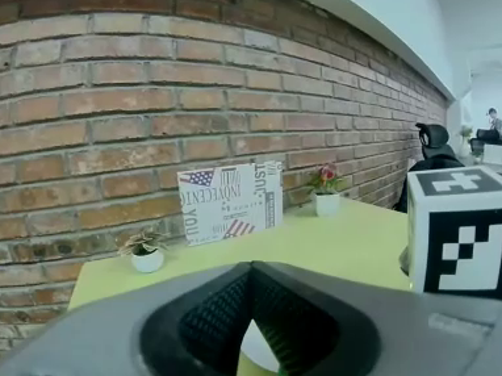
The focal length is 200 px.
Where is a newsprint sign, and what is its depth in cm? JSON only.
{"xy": [226, 203], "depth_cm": 45.0}
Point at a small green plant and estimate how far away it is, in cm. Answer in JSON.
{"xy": [143, 242], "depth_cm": 32.2}
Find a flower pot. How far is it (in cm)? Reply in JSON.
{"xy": [327, 204], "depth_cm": 52.7}
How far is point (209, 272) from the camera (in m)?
0.095
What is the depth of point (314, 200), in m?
0.545
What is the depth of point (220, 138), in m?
0.476
